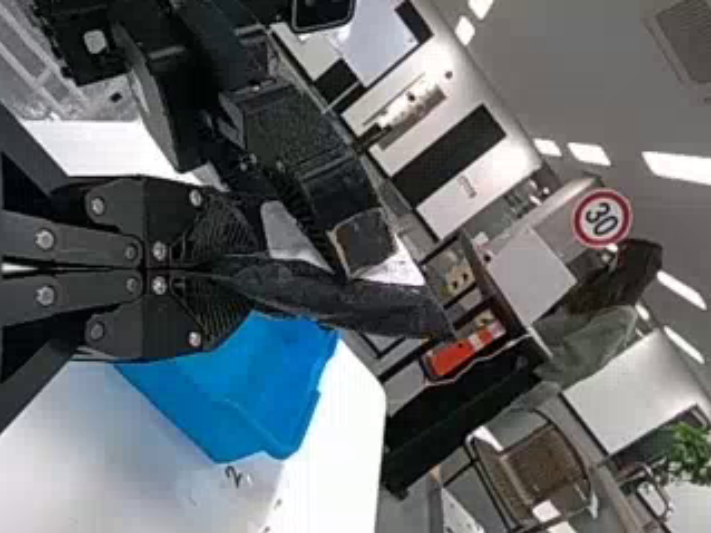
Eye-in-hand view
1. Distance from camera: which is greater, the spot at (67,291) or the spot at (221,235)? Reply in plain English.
The spot at (221,235), it's more distant.
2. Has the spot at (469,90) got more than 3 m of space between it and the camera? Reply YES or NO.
YES
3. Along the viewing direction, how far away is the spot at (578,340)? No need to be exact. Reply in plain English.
Roughly 2.0 m from the viewpoint.
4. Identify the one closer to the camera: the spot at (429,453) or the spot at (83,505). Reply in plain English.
The spot at (83,505), it seems.
